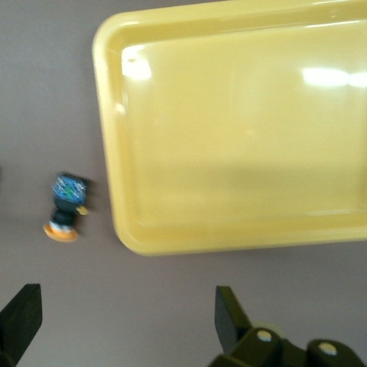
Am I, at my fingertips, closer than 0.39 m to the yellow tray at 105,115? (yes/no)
yes
